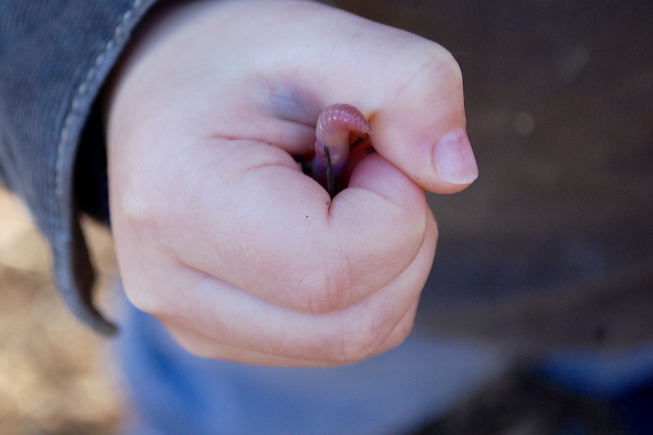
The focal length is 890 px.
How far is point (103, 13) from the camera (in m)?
0.180
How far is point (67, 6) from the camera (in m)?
0.186
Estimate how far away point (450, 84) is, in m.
0.143
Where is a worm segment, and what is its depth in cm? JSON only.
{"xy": [336, 142], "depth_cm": 14.7}
